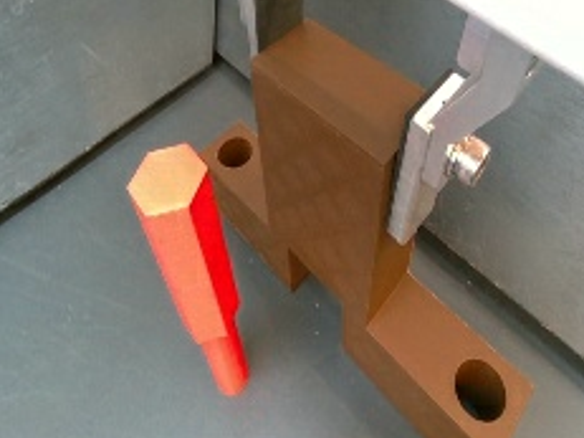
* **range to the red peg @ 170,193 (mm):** 109
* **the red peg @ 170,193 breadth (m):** 0.02
